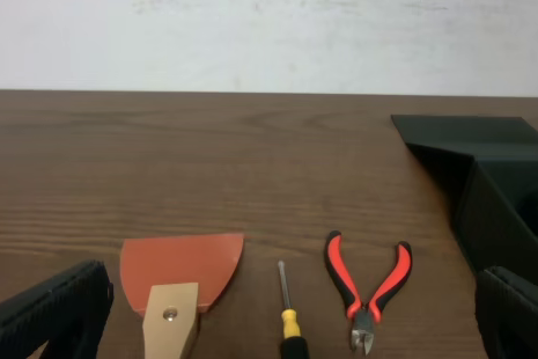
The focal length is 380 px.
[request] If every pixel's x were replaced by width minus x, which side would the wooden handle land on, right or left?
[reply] Right.
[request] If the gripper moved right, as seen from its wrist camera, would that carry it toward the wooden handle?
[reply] No.
